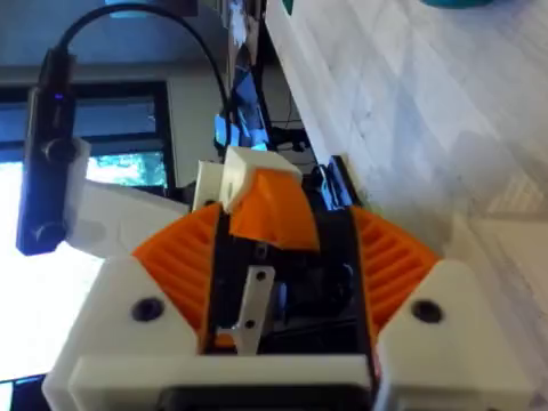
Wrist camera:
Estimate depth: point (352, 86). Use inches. 18.5 inches
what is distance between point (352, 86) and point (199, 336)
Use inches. 16.3 inches
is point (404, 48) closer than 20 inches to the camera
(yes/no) Yes
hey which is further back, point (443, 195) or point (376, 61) Point (376, 61)
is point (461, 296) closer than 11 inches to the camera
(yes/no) Yes
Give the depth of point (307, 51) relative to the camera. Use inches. 24.2 inches
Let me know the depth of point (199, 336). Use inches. 4.3 inches
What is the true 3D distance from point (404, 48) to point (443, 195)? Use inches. 5.3 inches
